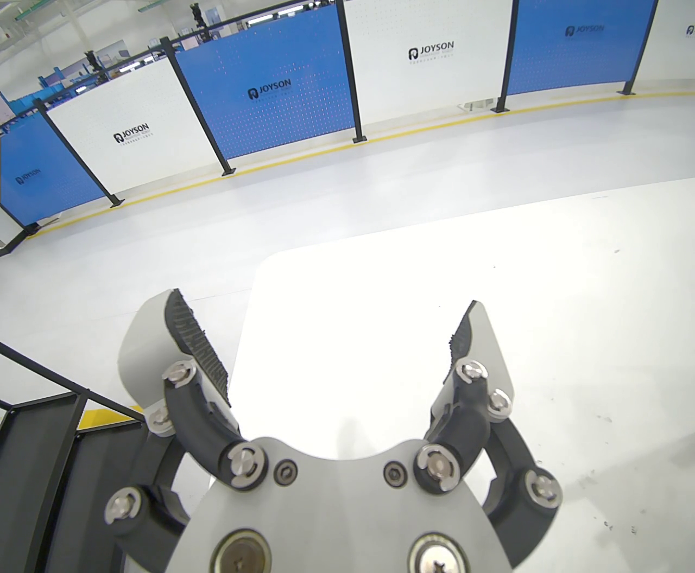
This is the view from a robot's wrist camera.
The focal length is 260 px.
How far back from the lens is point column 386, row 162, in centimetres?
243.4 cm.

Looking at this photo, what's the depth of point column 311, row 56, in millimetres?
2333 mm.

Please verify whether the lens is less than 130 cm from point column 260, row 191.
No.

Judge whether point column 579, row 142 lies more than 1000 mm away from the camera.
Yes.

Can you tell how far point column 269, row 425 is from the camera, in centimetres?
28.2 cm.

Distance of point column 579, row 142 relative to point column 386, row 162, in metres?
1.652 m.

